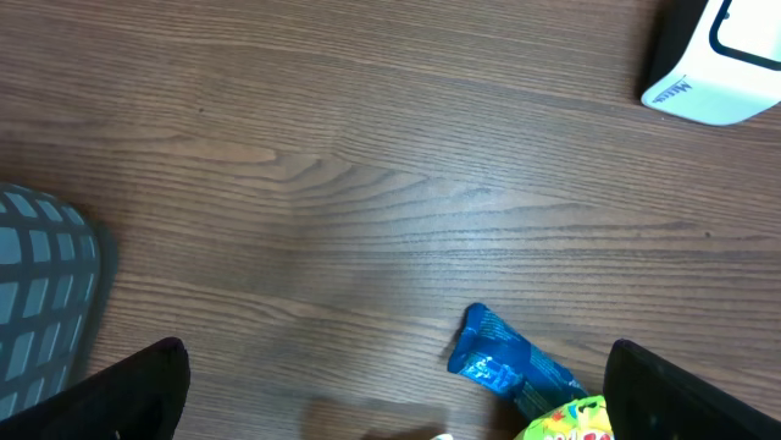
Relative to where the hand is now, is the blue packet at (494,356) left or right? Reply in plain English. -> Should be right.
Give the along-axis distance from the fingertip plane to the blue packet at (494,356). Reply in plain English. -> 16.3 cm ahead.
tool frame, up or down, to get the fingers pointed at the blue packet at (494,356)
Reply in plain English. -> The gripper should go down.
